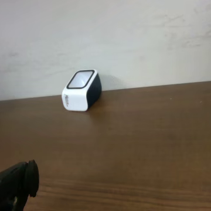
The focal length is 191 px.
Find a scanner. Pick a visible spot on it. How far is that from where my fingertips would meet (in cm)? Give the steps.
Where the fingertips would meet: at (125, 174), depth ~ 9.5 cm
Scanner: at (81, 91), depth ~ 54.2 cm
Forward = object depth - fingertip depth = 54.2 - 9.5 = 44.7 cm
Right of the fingertips ~ -12.4 cm
Down from the fingertips ~ -7.4 cm
Distance = sqrt(forward**2 + right**2 + down**2) = sqrt(44.7**2 + (-12.4)**2 + (-7.4)**2) = 47.0 cm
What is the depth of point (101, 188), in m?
0.307
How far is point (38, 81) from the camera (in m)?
0.712
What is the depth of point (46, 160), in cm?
39.8
